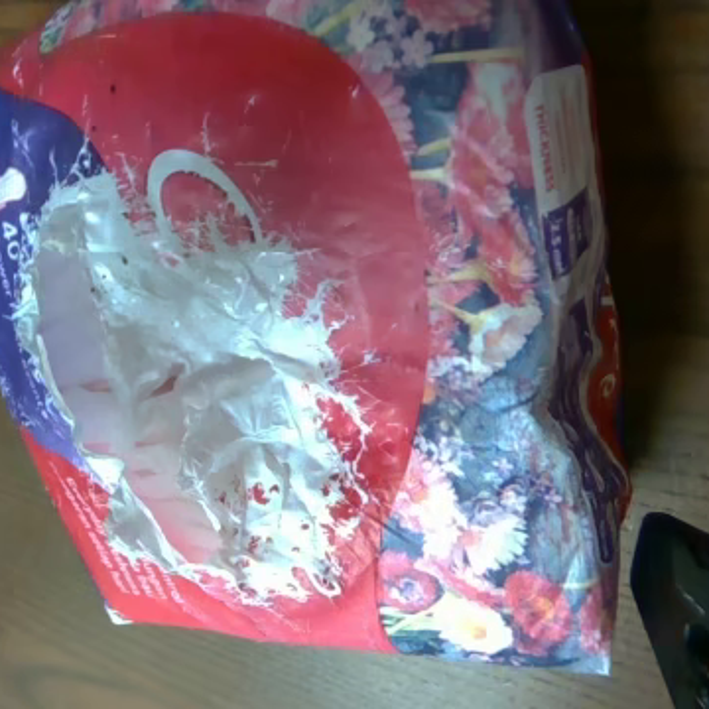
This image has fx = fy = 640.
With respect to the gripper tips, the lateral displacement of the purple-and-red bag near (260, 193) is 4mm to the left.
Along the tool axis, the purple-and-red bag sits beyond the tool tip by 19mm.
